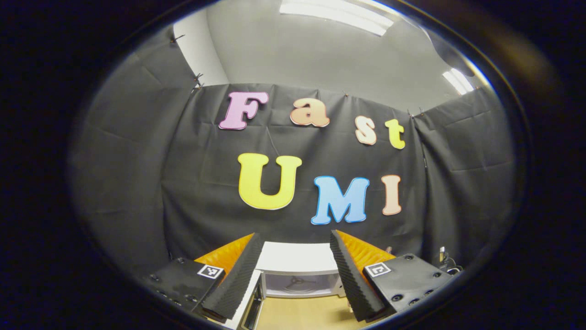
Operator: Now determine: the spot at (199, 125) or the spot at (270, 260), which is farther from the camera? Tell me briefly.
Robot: The spot at (199, 125), I'd say.
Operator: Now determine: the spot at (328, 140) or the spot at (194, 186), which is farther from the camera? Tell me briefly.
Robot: The spot at (328, 140), I'd say.
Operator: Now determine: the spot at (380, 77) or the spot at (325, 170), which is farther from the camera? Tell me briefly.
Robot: The spot at (380, 77), I'd say.
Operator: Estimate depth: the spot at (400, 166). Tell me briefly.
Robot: The spot at (400, 166) sits about 87.3 cm away.
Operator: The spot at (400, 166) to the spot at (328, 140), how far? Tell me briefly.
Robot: roughly 60.3 cm
